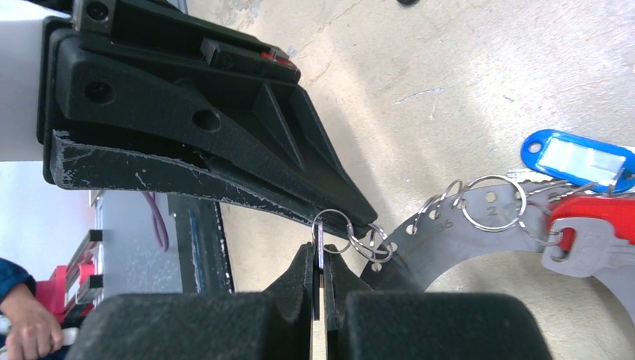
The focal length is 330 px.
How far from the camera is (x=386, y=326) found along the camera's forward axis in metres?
0.033

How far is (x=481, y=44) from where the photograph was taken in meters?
0.196

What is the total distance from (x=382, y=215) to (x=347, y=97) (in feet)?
0.337

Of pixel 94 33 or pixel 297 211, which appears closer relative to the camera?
pixel 94 33

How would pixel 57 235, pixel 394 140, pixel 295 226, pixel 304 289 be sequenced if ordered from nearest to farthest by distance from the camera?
pixel 304 289, pixel 394 140, pixel 295 226, pixel 57 235

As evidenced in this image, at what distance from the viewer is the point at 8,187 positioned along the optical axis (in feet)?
7.472

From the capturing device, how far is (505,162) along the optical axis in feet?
0.592

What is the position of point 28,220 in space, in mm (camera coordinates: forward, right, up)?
(2228, -2050, -251)

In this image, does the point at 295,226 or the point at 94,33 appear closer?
the point at 94,33

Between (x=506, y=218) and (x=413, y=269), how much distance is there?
0.142ft

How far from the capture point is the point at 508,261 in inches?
6.86

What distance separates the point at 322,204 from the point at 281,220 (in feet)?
0.609

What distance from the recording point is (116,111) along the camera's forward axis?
4.10 inches

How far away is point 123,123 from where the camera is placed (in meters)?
0.108

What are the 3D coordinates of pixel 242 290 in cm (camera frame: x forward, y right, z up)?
(34.9, -8.7, -11.4)

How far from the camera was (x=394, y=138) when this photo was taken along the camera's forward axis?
0.764 ft

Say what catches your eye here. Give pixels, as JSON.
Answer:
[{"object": "small split ring", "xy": [329, 229]}, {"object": "keyring", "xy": [430, 251]}]

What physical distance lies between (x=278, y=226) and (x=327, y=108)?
12.1cm
